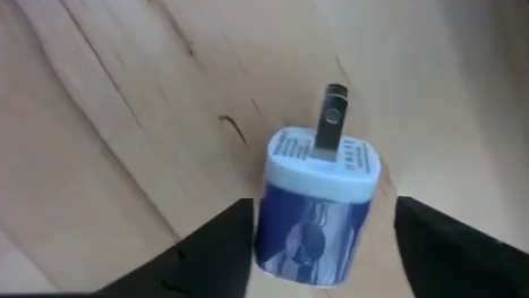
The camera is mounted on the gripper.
Question: Planning a pinch grasp: is the small charger block seen at 323,163 narrower than the 1 cm finger gap?
A. No B. Yes
Answer: A.

Question: Camera distance of the small charger block seen at 323,163?
A. 5.0 cm B. 1.6 cm C. 2.8 cm D. 9.1 cm
Answer: D.

Question: How long is the small charger block seen at 323,163 physically?
A. 5.2 cm B. 9.9 cm
Answer: A.

